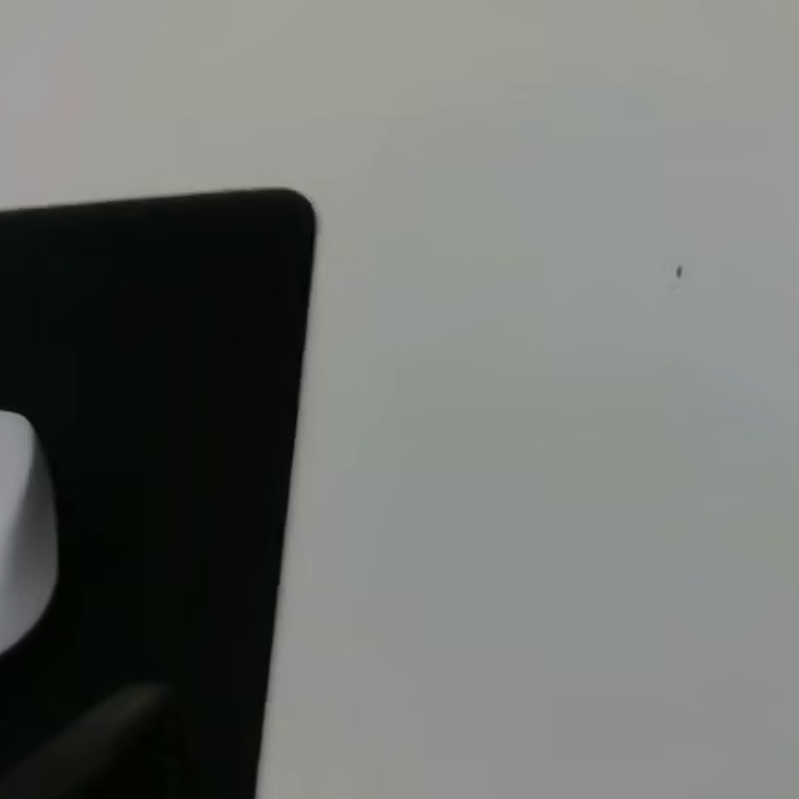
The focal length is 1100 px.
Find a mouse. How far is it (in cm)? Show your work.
Pixel: (6, 492)
Endpoints: (9, 412), (9, 649)
Size in pixels = 649 - 412 = 237 px
Real size ≈ 8.9 cm
Distance = focal length · real size / size in pixels = 1100 · 8.9 / 237 = 41.3 cm
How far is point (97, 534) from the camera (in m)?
0.406
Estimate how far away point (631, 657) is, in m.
0.362
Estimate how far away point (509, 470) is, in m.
0.399
